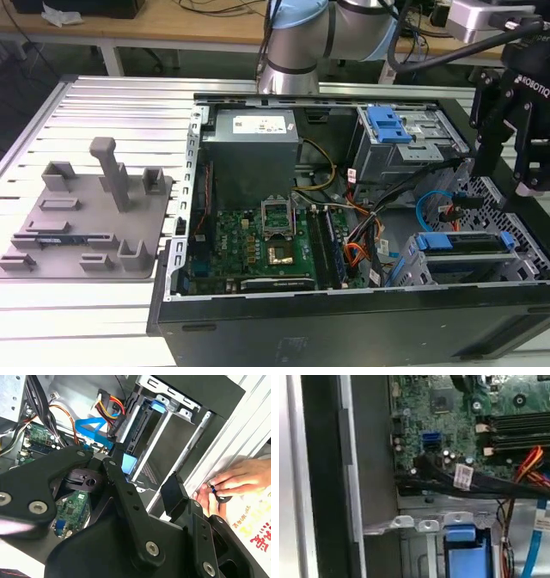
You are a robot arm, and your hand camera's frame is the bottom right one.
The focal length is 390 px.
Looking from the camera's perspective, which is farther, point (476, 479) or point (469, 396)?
point (469, 396)

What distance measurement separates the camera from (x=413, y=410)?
0.374 m

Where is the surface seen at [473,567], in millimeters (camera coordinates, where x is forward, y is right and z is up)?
(219, 35, -54)

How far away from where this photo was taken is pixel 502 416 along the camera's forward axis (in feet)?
1.135

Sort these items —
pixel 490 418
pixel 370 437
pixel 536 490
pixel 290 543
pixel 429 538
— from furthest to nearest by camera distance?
1. pixel 290 543
2. pixel 490 418
3. pixel 370 437
4. pixel 536 490
5. pixel 429 538

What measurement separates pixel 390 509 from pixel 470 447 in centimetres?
9.3

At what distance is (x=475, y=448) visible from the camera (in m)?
0.360

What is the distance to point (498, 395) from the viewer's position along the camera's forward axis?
356 mm

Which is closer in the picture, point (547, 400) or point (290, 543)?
point (547, 400)

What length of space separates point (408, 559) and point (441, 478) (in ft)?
0.400

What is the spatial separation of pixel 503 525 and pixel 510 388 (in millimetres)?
130

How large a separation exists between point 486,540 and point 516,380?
183 millimetres

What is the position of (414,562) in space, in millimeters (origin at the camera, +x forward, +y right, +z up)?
(385, 0, -88)

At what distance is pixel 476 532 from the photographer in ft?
0.736

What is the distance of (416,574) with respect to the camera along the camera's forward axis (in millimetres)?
384

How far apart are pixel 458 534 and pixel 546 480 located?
0.379 feet

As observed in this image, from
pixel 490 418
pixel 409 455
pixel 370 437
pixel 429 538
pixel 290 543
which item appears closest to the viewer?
pixel 429 538

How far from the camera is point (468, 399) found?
363 mm

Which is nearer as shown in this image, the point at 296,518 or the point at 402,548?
the point at 402,548

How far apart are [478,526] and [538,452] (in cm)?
9.4

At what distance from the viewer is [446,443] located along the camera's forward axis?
366 mm

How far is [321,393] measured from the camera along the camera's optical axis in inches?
8.85

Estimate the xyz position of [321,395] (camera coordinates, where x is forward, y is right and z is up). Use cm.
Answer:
(22.5, -5.1, 4.4)
